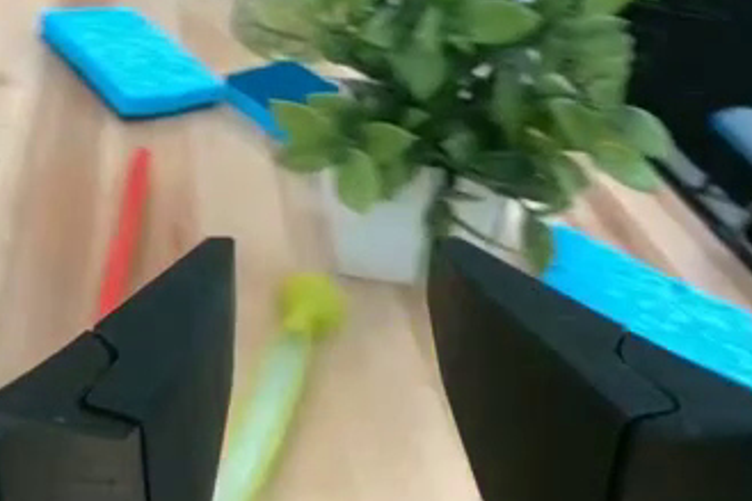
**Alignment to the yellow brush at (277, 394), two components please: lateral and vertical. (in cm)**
0.8 cm to the left and 11.2 cm down, then it's aligned.

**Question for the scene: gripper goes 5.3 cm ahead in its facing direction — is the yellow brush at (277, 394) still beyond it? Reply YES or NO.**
YES

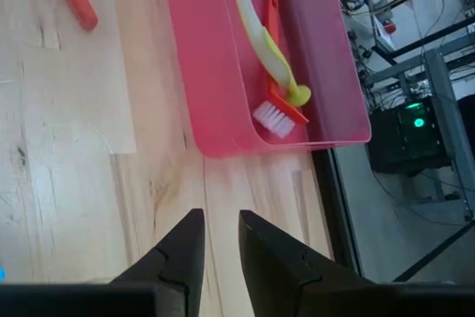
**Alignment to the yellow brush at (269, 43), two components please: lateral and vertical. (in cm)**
6.0 cm to the right and 6.6 cm up, then it's aligned.

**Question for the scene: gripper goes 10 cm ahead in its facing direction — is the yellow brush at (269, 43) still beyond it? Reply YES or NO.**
YES

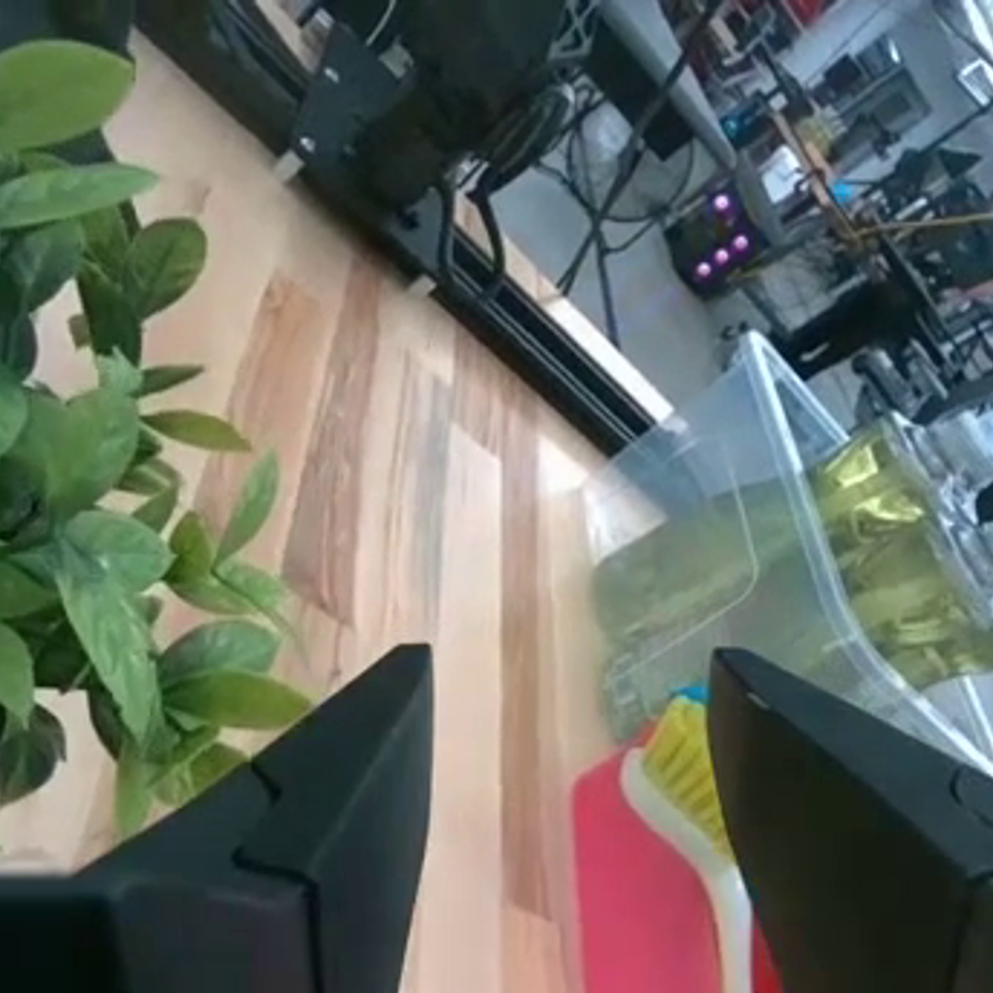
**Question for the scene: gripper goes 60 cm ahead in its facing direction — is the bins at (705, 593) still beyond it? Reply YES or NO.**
NO

